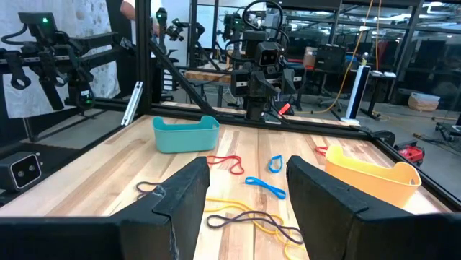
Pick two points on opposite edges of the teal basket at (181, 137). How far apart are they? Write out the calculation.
Physical size: about 14.1 cm
Edges: (155, 135), (218, 133)
Size in the image = sqrt((218 - 155)^2 + (135 - 133)^2) = 63 px
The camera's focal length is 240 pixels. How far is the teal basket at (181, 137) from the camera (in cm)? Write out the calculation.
Depth = focal length * physical size / size in the image = 240 * 14.1 / 63 = 53.7 cm
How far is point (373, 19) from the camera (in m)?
3.989
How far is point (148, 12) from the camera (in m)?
0.656
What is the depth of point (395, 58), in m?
4.142
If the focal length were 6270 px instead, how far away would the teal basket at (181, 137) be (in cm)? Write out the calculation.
Depth = focal length * physical size / size in the image = 6270 * 14.1 / 63 = 1403.3 cm
